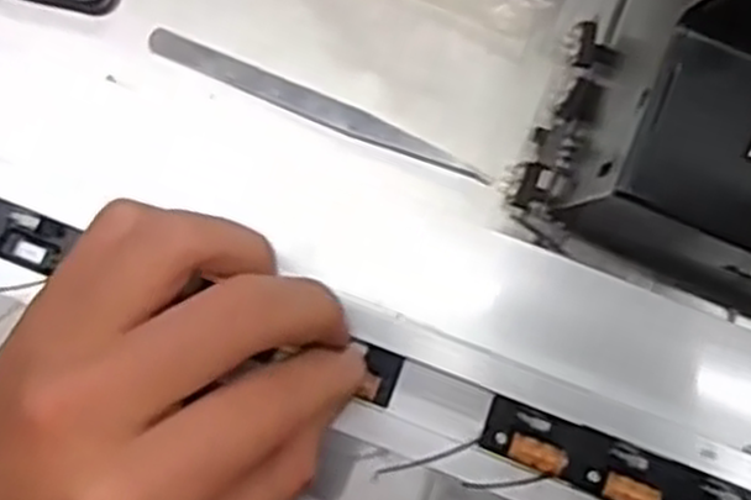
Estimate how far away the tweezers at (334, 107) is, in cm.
33.1
